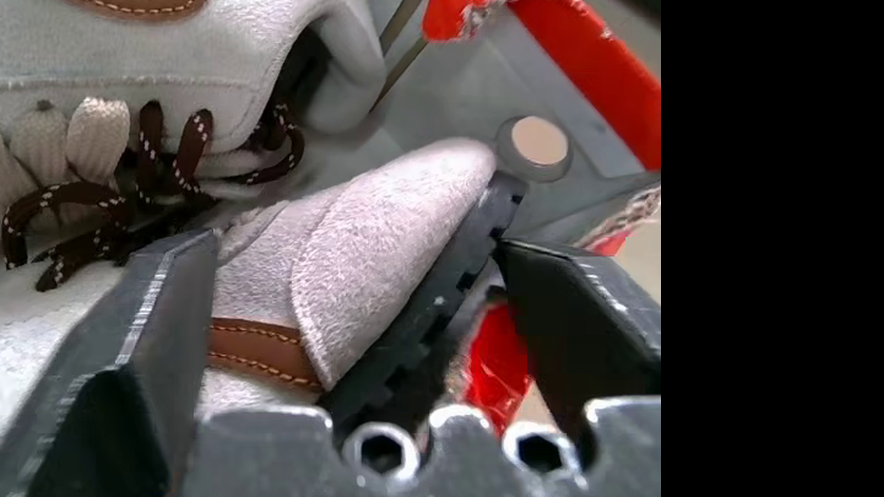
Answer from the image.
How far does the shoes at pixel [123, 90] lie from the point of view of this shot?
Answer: 99 millimeters
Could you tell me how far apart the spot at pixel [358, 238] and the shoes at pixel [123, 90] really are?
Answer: 58 millimeters
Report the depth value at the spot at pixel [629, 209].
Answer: 107 millimeters
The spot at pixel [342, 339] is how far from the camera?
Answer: 92 millimeters
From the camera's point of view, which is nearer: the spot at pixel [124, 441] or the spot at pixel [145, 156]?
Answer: the spot at pixel [124, 441]
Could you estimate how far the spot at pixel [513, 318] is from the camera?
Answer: 104 millimeters
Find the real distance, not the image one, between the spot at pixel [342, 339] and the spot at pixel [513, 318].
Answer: 38 millimeters
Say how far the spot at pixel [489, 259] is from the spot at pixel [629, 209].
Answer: 32 millimeters
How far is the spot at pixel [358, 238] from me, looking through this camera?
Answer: 100 millimeters
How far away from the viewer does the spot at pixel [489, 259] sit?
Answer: 112 millimeters
